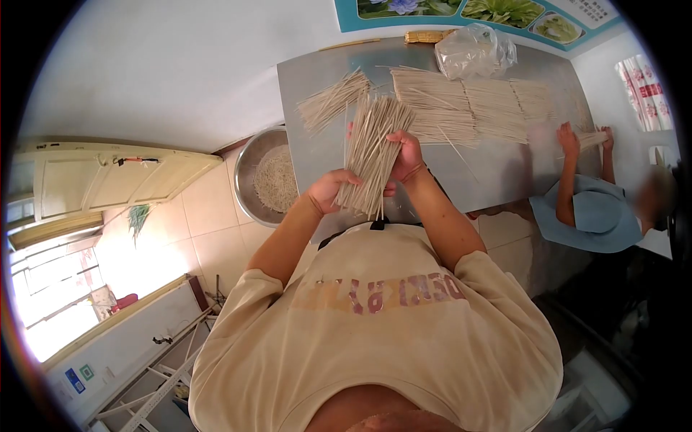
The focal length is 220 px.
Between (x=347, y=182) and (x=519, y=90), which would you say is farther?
(x=519, y=90)

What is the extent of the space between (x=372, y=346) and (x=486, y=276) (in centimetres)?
22.4

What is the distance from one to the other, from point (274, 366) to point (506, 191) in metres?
1.157

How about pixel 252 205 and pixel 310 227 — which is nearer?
pixel 310 227

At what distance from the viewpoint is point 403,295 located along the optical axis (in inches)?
10.70

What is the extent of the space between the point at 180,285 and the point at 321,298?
191.8cm

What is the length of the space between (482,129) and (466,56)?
0.265 m

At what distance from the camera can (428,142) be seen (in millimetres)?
654

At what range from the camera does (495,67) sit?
21.61 inches

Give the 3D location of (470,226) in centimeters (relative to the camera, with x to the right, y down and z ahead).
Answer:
(24.7, 1.8, 39.8)

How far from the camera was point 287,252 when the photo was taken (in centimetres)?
42.8

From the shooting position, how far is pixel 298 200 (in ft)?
1.487

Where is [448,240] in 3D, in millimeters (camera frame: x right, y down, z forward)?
(197, 45, 398)

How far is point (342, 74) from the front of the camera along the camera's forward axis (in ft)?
2.163

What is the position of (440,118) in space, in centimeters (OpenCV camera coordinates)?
(30.4, -32.5, 63.1)

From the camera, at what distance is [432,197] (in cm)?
42.6

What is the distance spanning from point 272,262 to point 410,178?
0.330 m

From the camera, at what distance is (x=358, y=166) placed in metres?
0.437

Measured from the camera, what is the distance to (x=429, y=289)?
27.4cm

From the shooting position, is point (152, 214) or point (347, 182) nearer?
point (347, 182)

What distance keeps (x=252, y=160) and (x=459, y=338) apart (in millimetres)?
1702

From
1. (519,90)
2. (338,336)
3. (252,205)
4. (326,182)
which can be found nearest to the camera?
(338,336)

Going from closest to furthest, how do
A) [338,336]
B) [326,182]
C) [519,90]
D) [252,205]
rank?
[338,336] → [326,182] → [519,90] → [252,205]
